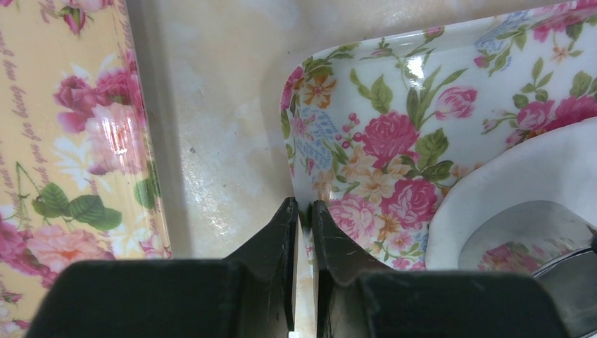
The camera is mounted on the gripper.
Horizontally, the yellow floral tray located at column 82, row 209 falls on this side of the gripper in the photo: left
For the white floral tray located at column 407, row 105 to get to the yellow floral tray located at column 82, row 209, it must be dragged across the image to the left.
Along the image's vertical axis, the white floral tray located at column 407, row 105 is displaced from the yellow floral tray located at column 82, row 209 in this direction: up.
